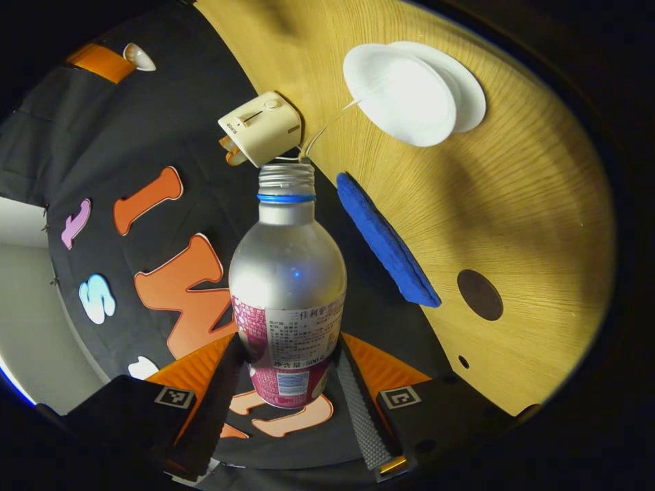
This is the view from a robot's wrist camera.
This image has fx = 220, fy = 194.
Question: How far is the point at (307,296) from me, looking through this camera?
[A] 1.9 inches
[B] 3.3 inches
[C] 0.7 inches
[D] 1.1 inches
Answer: B

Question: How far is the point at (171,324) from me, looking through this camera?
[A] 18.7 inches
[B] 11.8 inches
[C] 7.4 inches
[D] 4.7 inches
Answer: A

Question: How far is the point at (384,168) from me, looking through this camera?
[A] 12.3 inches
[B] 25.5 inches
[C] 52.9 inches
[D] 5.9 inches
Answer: A

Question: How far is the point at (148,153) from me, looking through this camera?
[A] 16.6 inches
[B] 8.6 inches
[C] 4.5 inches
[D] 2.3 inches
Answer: A

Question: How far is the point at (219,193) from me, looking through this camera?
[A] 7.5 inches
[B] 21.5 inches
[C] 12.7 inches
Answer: B

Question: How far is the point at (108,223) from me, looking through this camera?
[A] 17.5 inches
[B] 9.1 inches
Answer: A

